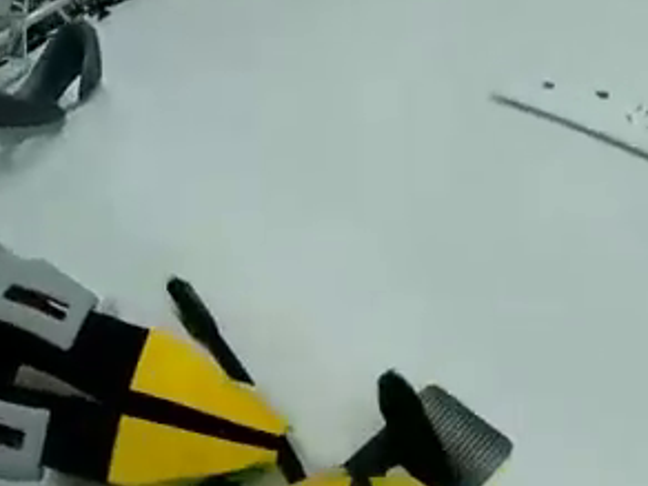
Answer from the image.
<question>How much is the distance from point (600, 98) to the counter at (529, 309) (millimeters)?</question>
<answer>The straight-line distance between point (600, 98) and the counter at (529, 309) is 166 mm.</answer>
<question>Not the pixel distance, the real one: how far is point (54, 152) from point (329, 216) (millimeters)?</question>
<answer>The estimated distance from point (329, 216) to point (54, 152) is 329 mm.</answer>
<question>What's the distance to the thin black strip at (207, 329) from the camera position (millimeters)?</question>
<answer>The z-distance from the camera to the thin black strip at (207, 329) is 177 mm.</answer>
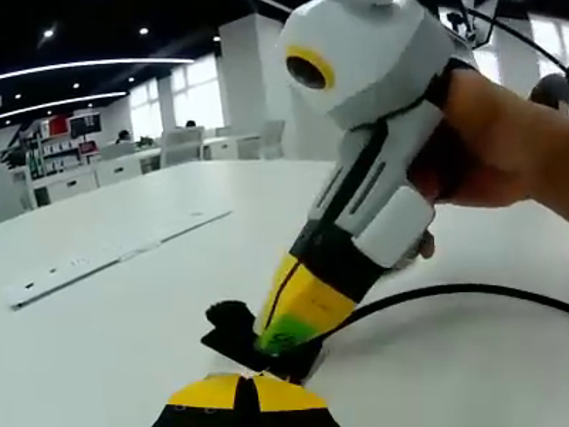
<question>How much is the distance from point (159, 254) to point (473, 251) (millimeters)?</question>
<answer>The straight-line distance between point (159, 254) and point (473, 251) is 309 mm.</answer>
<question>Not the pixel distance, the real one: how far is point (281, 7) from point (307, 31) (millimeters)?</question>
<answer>The estimated distance from point (307, 31) to point (281, 7) is 4595 mm.</answer>
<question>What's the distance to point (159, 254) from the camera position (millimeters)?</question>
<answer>The z-distance from the camera to point (159, 254) is 286 mm.</answer>
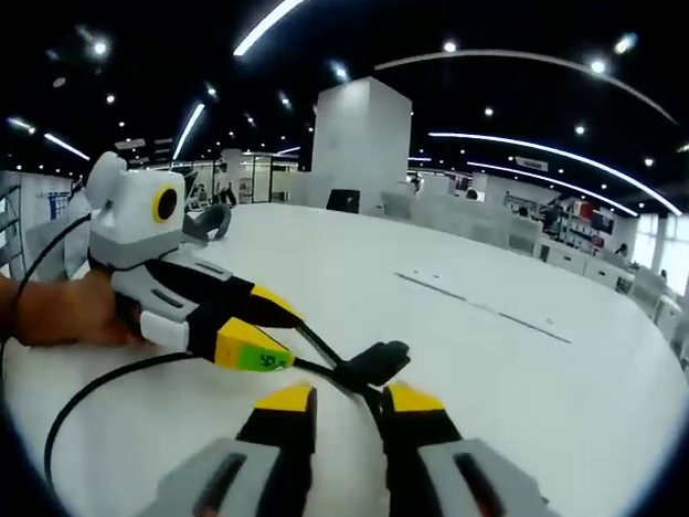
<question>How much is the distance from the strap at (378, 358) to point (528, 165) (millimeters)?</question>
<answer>The straight-line distance between the strap at (378, 358) and point (528, 165) is 6651 mm.</answer>
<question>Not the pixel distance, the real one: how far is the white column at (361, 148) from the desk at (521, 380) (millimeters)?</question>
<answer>The estimated distance from the desk at (521, 380) to the white column at (361, 148) is 2937 mm.</answer>
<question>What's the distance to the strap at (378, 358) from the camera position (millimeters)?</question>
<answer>The z-distance from the camera to the strap at (378, 358) is 174 mm.</answer>
